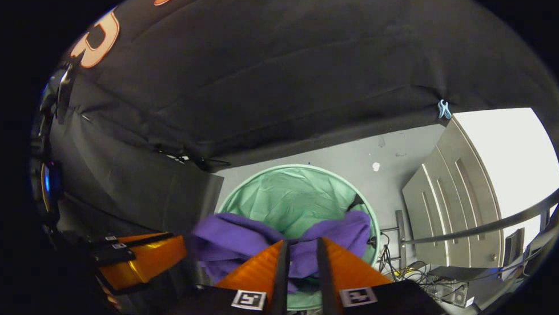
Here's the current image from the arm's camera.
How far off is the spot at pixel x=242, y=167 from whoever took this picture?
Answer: About 1181 millimetres
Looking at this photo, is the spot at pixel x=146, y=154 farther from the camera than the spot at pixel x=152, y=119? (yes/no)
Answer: Yes
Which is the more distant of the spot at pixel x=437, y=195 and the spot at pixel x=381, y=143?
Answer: The spot at pixel x=381, y=143
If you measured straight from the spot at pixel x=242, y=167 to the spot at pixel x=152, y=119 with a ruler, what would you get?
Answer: About 664 millimetres
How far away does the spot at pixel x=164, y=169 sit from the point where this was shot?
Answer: About 943 millimetres
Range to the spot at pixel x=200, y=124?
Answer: About 816 millimetres
